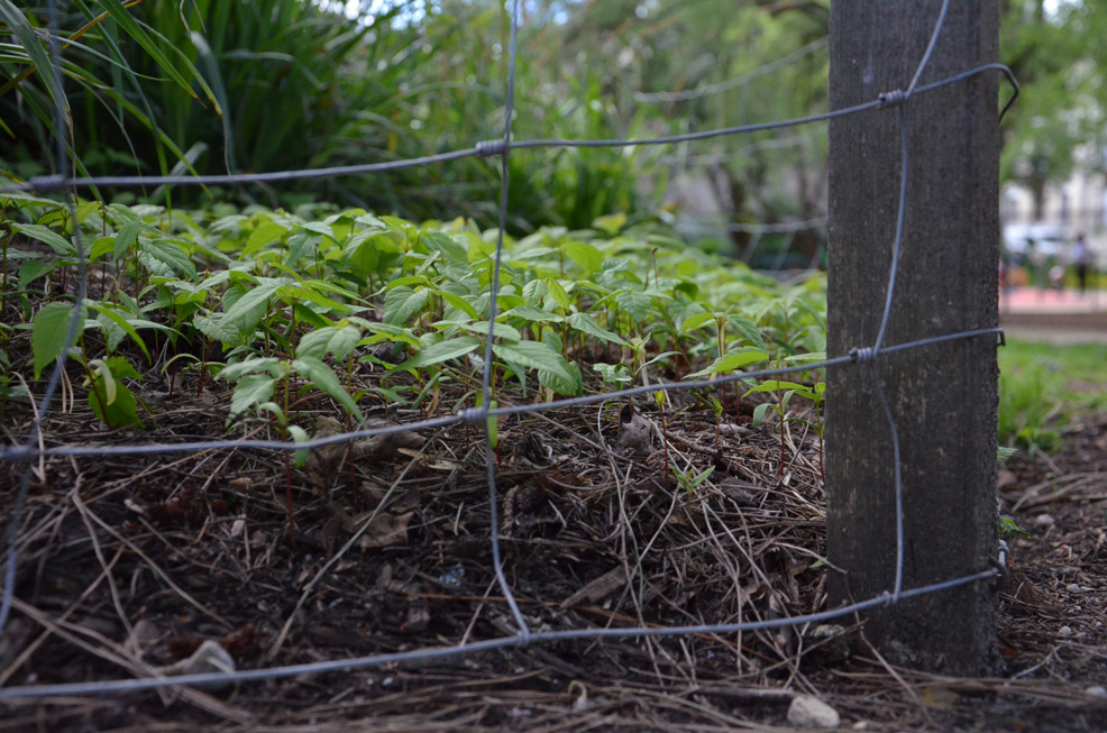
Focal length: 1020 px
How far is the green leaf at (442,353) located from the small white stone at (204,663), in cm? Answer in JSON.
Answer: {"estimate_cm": 22.5}
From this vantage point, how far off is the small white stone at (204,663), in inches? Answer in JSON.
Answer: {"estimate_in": 22.1}
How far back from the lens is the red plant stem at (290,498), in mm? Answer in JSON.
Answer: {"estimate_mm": 639}
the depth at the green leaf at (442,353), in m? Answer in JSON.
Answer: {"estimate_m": 0.641}
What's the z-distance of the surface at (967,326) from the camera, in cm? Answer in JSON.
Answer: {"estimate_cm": 61.9}
